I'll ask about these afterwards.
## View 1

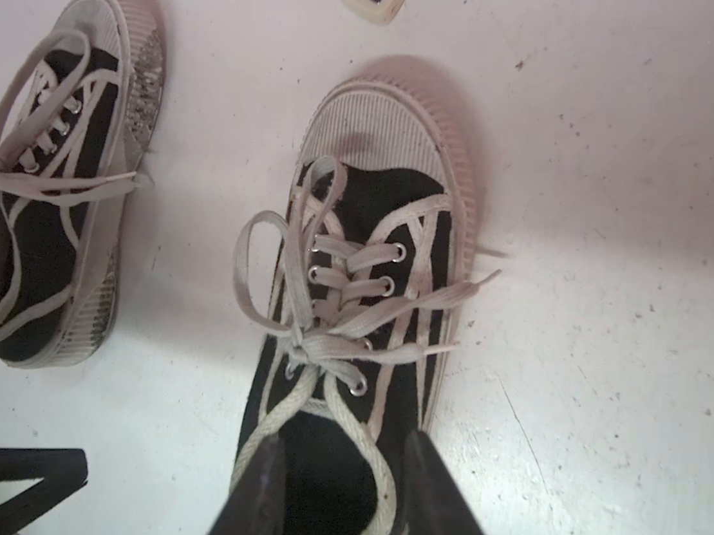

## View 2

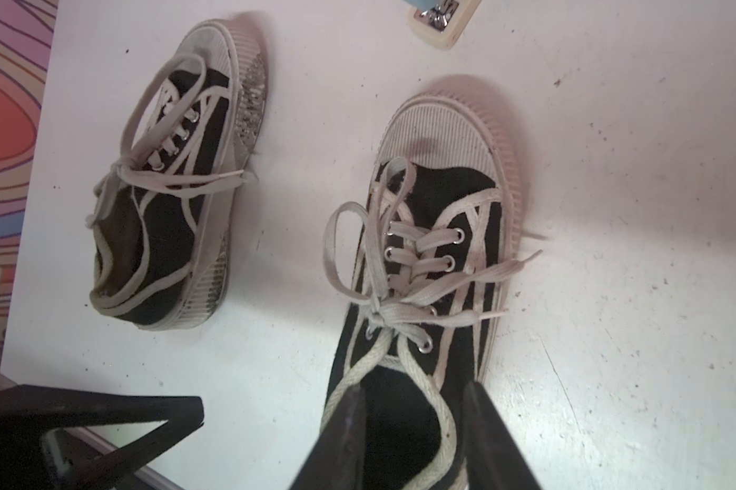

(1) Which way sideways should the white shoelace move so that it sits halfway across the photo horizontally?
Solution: Right
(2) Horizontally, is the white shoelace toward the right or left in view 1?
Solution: Left
